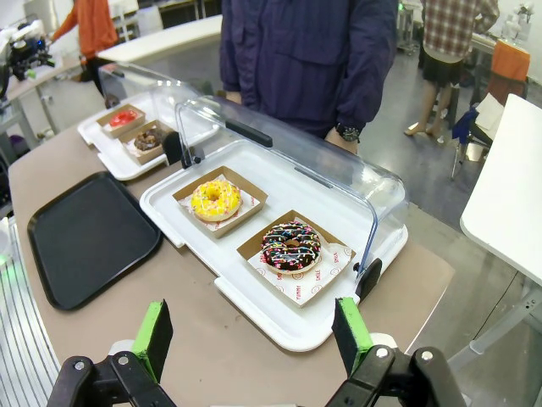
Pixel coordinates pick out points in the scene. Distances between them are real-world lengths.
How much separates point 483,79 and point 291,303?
3239 millimetres

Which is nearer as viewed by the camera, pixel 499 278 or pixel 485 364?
pixel 485 364

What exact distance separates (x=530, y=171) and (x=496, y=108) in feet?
5.013

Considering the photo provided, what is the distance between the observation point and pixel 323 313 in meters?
0.424

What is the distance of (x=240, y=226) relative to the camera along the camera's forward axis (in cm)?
55.3

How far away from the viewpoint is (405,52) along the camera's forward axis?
443.0cm

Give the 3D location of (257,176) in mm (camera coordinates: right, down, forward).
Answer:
(-29, -71, 655)

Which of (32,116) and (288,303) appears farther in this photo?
(32,116)

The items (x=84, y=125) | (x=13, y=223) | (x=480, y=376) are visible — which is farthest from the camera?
(x=480, y=376)

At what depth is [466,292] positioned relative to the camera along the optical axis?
134.7cm

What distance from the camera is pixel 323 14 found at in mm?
592

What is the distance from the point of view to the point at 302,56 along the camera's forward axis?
668 millimetres

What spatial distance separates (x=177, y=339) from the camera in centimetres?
40.6

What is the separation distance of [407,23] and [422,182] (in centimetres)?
320.2

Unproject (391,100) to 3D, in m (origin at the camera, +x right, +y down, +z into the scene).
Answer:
(1.283, -1.164, 2.948)

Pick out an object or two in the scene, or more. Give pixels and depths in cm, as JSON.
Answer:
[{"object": "black tray", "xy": [84, 236], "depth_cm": 55.4}]

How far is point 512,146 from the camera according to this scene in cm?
74.3

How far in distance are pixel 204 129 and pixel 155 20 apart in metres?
3.696
